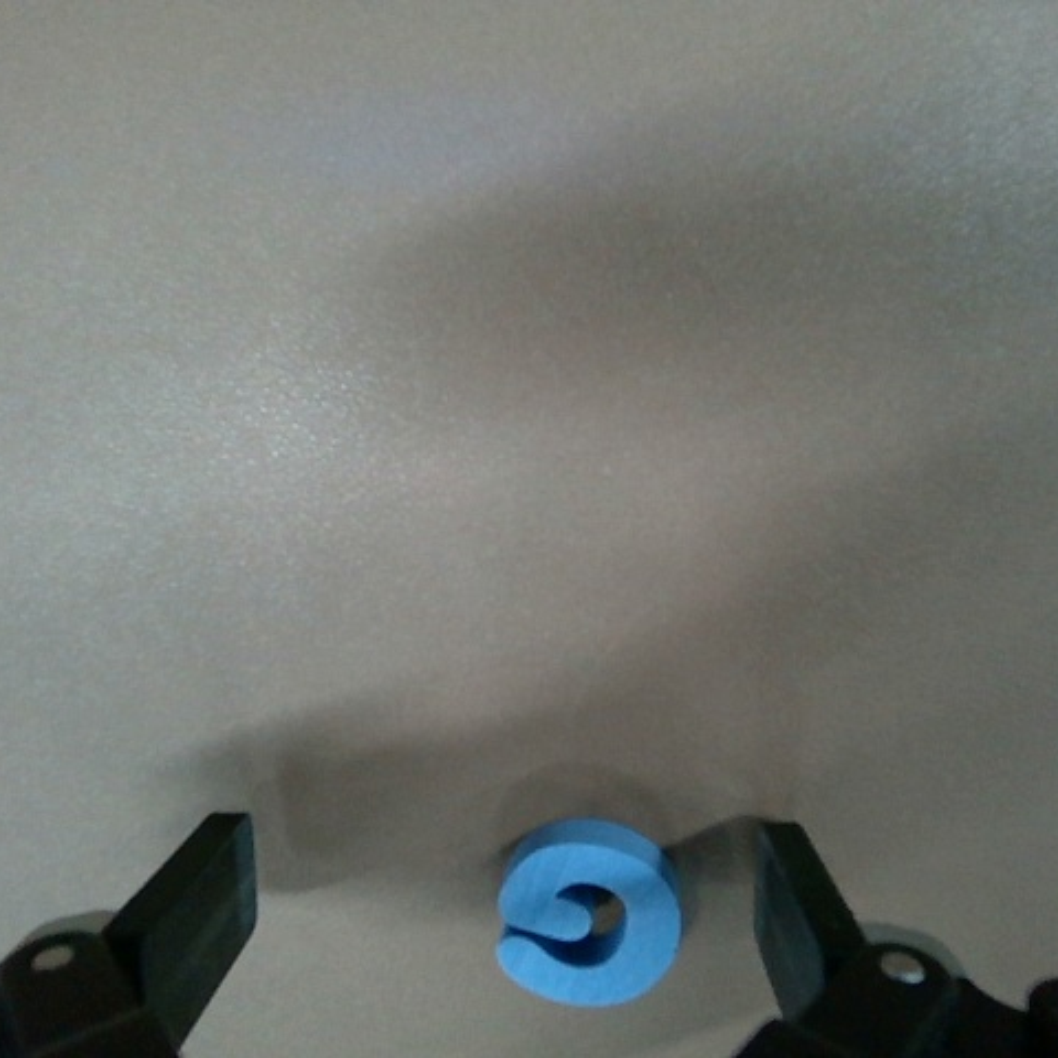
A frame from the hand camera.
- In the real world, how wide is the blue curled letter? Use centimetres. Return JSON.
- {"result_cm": 3.0}
